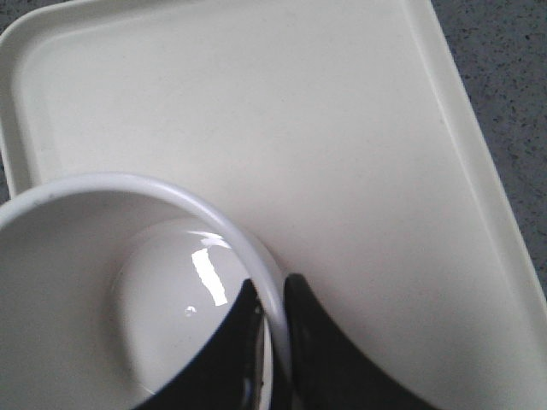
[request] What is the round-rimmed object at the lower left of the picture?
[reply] A white cup or bowl
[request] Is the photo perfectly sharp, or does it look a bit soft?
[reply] A bit soft
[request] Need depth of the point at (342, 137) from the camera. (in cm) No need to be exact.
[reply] 21
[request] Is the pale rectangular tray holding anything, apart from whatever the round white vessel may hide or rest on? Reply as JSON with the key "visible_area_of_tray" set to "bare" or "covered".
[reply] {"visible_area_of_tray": "bare"}
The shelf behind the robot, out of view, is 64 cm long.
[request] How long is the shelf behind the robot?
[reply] 64 cm
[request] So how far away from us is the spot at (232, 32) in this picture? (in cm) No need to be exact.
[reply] 21
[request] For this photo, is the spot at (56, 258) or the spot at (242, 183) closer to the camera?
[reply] spot at (56, 258)
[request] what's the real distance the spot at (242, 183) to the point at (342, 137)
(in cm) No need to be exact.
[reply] 5
